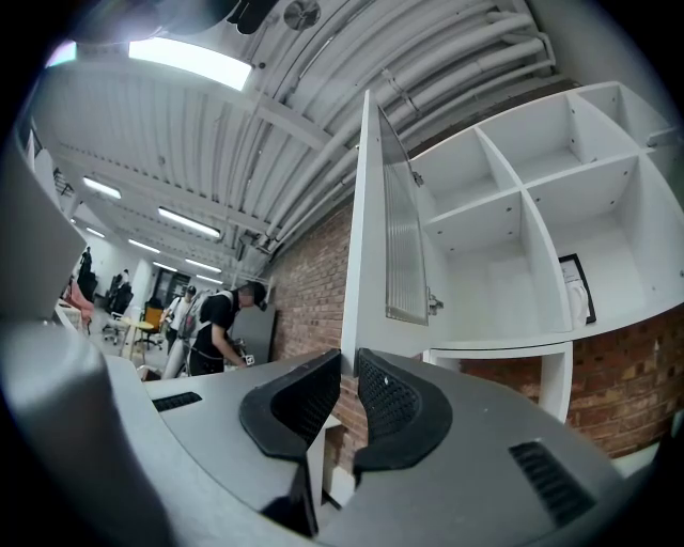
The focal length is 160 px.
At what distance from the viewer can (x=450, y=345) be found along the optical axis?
275 mm

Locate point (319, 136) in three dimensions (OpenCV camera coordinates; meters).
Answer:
(-0.244, -1.177, 1.155)

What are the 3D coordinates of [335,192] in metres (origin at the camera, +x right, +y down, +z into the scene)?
(-0.115, -0.755, 1.459)

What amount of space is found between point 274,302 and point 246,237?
5.248 ft

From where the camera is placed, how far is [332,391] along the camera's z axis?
89mm

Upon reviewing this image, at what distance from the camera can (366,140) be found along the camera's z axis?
177mm

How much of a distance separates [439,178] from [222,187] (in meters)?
2.74

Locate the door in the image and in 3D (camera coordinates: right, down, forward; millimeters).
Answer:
(367, 214), at (19, -53, 145)

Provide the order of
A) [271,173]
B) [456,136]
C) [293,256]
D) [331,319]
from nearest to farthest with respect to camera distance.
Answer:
[456,136], [331,319], [271,173], [293,256]

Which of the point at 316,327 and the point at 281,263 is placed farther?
the point at 281,263

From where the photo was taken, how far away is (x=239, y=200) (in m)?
2.15

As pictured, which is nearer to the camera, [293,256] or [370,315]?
[370,315]

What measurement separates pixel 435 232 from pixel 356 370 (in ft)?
1.49

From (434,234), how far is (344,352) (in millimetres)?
456

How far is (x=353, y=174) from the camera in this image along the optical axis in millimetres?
1258

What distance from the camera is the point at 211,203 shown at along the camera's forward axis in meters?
2.12

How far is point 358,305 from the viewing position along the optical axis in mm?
119

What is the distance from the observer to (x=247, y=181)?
5.923ft
